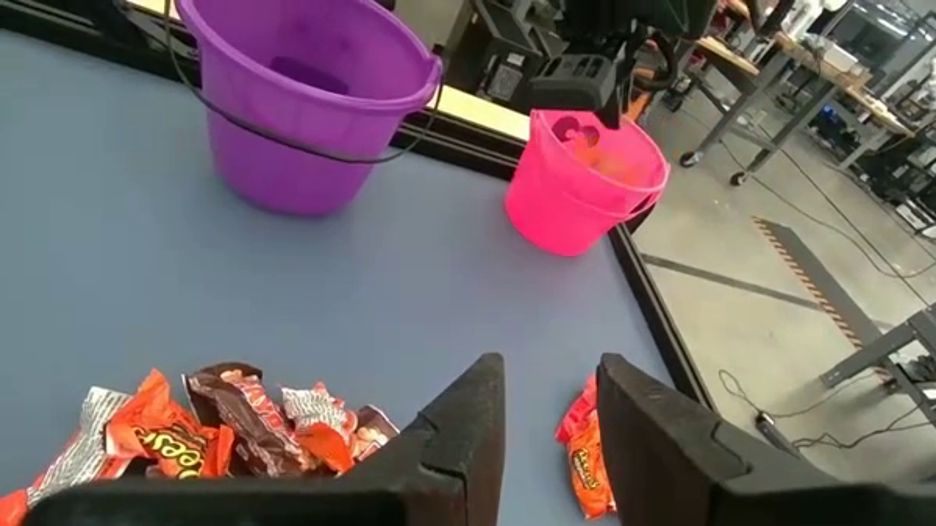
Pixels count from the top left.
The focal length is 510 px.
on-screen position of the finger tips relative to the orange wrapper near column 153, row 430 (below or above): Above
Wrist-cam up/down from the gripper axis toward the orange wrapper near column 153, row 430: Down
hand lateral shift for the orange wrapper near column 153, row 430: 17 centimeters to the left
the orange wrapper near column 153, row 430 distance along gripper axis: 9 centimeters
